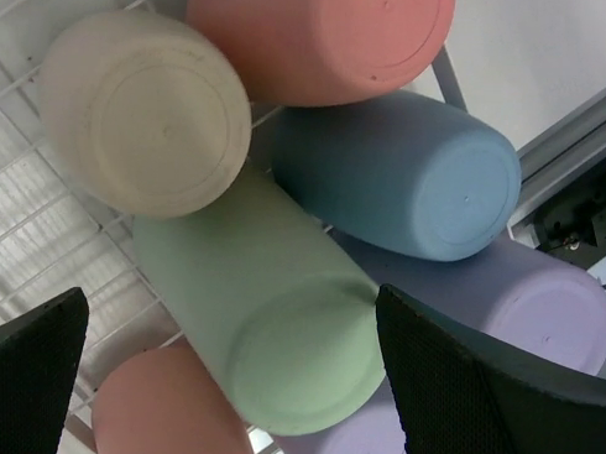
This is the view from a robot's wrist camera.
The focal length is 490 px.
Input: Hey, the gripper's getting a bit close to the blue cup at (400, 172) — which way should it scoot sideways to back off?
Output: Left
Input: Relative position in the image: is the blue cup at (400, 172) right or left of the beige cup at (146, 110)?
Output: Right
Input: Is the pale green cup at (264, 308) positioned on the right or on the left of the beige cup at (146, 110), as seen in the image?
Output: Right
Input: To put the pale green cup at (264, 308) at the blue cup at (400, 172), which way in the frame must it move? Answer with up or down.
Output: Up
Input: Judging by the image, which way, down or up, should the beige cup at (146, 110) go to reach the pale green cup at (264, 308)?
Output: Down
